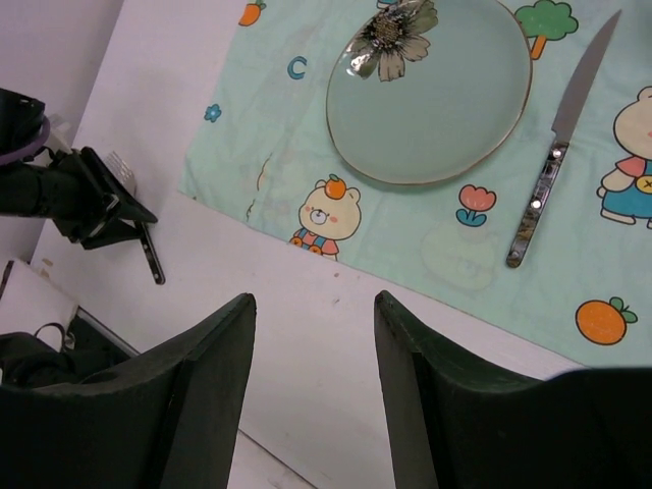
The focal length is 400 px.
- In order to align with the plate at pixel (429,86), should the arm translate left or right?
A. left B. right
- B
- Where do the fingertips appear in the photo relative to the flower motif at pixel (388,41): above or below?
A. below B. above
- A
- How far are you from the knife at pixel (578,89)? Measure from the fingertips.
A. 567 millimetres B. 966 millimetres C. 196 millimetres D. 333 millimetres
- D
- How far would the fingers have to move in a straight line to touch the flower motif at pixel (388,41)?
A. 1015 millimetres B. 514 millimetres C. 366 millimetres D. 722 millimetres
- C
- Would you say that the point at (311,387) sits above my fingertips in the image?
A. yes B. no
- B
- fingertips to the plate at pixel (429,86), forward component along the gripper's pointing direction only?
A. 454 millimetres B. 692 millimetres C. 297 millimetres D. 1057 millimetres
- C
